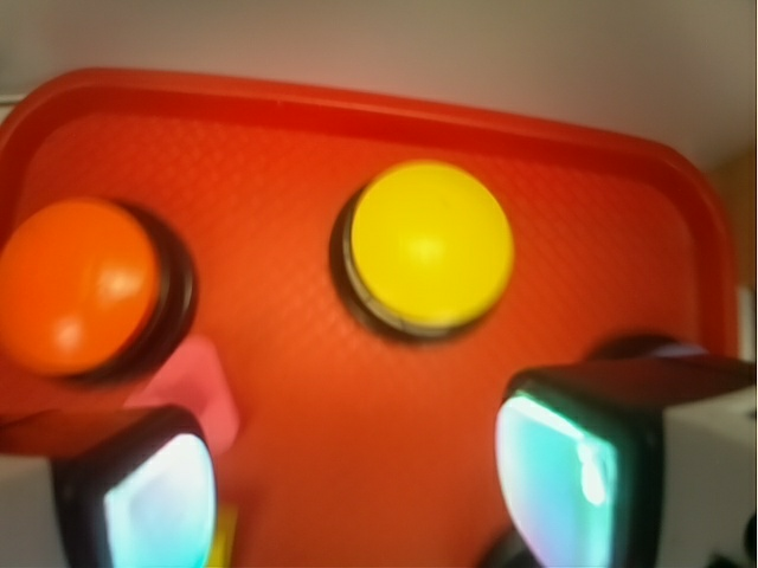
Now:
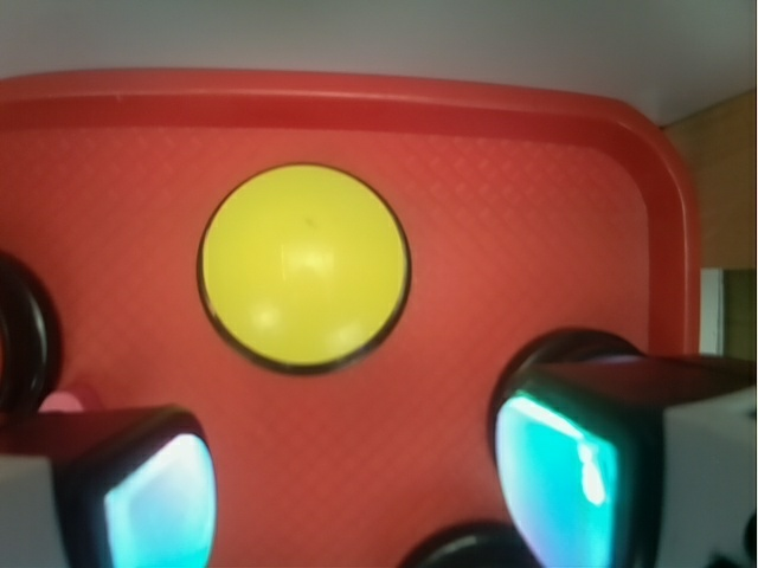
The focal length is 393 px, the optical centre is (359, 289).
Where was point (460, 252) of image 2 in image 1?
[542, 256]
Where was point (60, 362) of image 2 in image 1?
[193, 317]
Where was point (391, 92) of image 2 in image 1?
[493, 123]
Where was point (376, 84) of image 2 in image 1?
[482, 115]
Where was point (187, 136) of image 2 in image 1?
[325, 142]
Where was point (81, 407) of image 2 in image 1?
[214, 354]
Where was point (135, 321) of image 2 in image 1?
[267, 286]
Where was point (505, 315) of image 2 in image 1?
[579, 313]
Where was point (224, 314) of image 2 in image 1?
[370, 271]
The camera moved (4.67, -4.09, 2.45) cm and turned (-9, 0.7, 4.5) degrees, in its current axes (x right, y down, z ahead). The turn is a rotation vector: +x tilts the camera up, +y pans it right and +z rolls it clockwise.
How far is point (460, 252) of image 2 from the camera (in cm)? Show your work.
Match in image 1: (542, 256)
Lens distortion: small
With the camera's turn undone = (542, 256) rotated by (9, -0.7, -4.5) degrees = (536, 178)
Shift in x = 536 − 460 = 76 px
Pixels from centre = 536 − 359 = 177 px
Depth = (focal length × move right − pixels from centre × move ahead) / shift = (393 × 4.67 − 177 × 2.45) / 76 = (1835.31 − 433.65) / 76 = 1401.66 / 76 = 18.4 cm
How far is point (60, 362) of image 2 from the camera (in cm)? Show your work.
Match in image 1: (193, 317)
Lens distortion: too large to triangulate
Depth ≈ 15.8 cm
